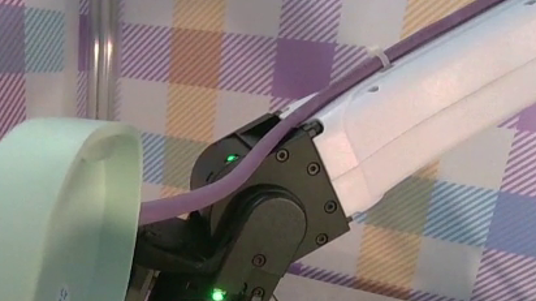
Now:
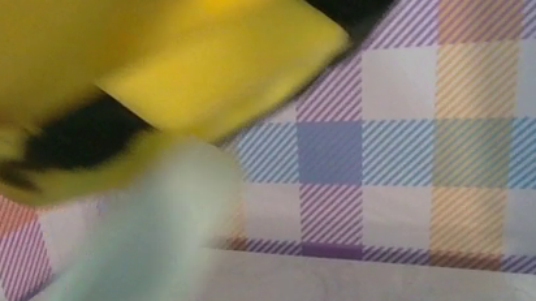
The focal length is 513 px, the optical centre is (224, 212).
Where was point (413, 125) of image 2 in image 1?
hidden
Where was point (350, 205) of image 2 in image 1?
hidden
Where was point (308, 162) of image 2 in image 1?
hidden
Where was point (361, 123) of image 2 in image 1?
hidden
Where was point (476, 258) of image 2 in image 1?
[391, 289]
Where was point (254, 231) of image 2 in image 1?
hidden
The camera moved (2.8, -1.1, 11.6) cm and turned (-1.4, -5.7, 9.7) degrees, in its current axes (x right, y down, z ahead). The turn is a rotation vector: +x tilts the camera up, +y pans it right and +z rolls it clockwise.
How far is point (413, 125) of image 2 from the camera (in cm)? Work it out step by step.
Match in image 1: hidden, so can't triangulate
Estimated depth ≈ 64.8 cm
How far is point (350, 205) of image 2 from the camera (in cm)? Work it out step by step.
Match in image 1: hidden, so can't triangulate
Estimated depth ≈ 71.3 cm
